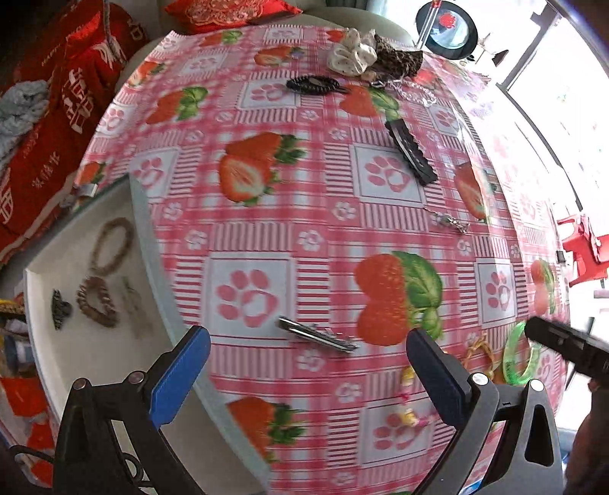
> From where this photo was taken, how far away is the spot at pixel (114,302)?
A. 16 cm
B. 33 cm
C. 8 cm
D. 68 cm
A
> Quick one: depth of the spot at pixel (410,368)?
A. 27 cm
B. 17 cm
B
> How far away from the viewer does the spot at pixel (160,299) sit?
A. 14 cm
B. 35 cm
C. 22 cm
A
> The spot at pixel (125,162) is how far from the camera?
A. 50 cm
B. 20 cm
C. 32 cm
B
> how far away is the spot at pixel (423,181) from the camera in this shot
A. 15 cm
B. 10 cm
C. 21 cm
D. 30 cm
C
